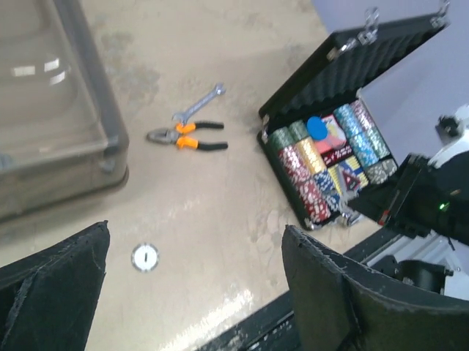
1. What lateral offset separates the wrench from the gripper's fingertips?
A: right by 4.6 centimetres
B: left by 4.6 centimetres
B: left by 4.6 centimetres
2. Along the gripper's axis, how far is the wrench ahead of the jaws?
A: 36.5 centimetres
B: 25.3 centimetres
A: 36.5 centimetres
